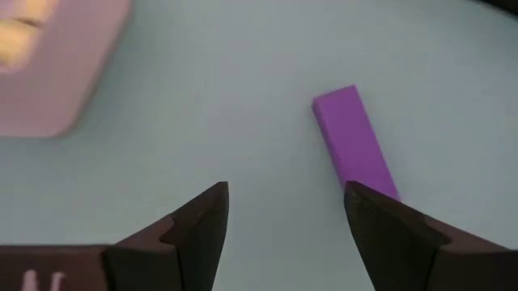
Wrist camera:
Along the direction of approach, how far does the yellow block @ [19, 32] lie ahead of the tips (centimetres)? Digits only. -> 7.2
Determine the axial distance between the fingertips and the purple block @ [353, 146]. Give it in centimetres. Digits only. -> 3.7
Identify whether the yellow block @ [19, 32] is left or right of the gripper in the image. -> left
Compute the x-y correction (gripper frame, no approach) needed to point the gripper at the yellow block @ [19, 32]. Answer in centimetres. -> 15.4 left and 6.5 up
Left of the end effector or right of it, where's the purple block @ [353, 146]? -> right
